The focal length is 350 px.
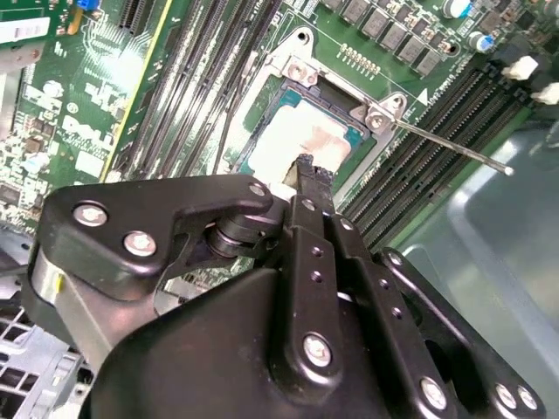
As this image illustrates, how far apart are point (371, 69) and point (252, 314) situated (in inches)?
5.32

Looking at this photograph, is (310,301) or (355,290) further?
(355,290)

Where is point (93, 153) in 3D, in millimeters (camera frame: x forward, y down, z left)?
(188, -30, 101)

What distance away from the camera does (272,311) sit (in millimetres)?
75

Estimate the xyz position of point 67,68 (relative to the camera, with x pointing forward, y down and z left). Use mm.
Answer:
(164, -67, 101)

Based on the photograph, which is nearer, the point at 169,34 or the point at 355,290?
the point at 355,290

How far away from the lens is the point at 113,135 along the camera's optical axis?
18.2cm

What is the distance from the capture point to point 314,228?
0.108 metres

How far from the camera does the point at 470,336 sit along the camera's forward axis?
0.095 meters

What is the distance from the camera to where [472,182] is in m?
0.193

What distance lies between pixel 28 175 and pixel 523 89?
0.259 metres

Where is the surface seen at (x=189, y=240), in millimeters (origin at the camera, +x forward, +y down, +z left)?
(100, 9, 25)

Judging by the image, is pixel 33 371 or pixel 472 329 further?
pixel 33 371

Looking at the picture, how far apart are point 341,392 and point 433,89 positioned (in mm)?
152

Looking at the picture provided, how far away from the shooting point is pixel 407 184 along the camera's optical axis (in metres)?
0.195

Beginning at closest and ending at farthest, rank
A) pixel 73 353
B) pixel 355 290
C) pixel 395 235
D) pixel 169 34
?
pixel 355 290 < pixel 169 34 < pixel 395 235 < pixel 73 353

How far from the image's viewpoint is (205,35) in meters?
0.153

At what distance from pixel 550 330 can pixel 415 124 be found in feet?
0.349

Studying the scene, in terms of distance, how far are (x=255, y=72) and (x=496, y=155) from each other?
5.34 inches

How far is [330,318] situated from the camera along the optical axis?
0.233 feet

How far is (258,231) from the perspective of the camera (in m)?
0.110

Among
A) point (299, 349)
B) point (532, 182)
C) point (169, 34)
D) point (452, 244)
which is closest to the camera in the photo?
point (299, 349)

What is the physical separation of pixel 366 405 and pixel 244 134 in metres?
0.141
